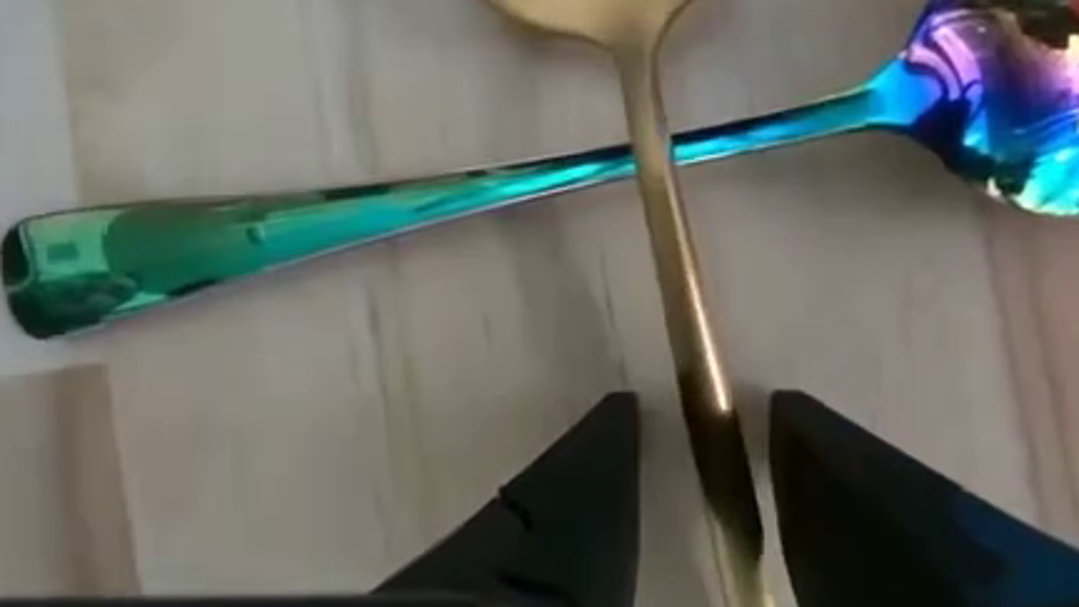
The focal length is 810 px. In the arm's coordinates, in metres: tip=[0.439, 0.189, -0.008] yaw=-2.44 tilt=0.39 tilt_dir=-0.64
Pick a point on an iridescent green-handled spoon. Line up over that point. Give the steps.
Iridescent green-handled spoon: at (1077, 81)
Going straight down, the gripper lands at: (718, 424)
Gap right in the picture ≈ 0.039 m
Gap up in the picture ≈ 0.040 m
Picture right, in the arm's axes = (cos(yaw), sin(yaw)) = (cos(-2.44), sin(-2.44)) = (-0.764, -0.645)
Picture up, in the arm's axes = (-sin(yaw), cos(yaw)) = (0.645, -0.764)
Move = gap right × picture right + gap up × picture up = 0.039 × (-0.764, -0.645) + 0.040 × (0.645, -0.764) = (-0.004, -0.056) m
Target = tip + move = (0.439, 0.189) + (-0.004, -0.056) = (0.435, 0.133) m
Length of the move = √((-0.004)² + (-0.056)²) = 0.056 m
Already lined up (within 0.02 m)? 0.056 ≥ 0.02, so no
